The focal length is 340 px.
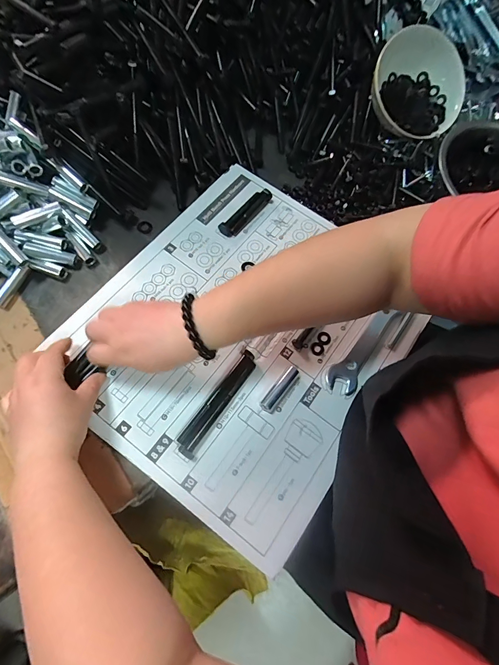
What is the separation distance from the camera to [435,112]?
0.494 m

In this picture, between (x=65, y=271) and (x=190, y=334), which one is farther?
(x=65, y=271)

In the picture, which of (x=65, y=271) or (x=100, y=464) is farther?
(x=65, y=271)

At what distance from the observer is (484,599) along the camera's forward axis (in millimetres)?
146

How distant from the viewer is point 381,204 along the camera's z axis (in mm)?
491

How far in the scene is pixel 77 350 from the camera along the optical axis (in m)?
0.373

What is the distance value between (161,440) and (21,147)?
0.376 m

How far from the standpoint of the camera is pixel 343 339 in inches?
15.92

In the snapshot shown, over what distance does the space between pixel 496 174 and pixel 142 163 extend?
1.649 ft

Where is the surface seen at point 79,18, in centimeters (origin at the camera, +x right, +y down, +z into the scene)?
(-18.2, -33.6, 36.5)

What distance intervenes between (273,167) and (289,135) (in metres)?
0.076

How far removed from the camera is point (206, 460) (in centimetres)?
34.8

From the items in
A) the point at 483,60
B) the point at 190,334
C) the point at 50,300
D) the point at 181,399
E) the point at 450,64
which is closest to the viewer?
the point at 190,334

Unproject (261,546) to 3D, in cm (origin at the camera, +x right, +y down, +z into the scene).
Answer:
(1.1, 20.4, 32.5)

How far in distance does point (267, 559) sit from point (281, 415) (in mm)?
134

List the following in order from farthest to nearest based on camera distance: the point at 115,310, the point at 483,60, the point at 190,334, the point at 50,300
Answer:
the point at 483,60 → the point at 50,300 → the point at 115,310 → the point at 190,334

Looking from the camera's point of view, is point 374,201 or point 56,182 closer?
point 56,182

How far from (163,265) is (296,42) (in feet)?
1.275

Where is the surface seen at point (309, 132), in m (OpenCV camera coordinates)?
(0.094, -0.313, 0.533)

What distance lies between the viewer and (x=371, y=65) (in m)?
0.494

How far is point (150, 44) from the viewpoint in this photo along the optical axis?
0.419 meters

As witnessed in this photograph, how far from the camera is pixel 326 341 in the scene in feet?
1.329

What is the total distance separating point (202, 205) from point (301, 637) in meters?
0.812
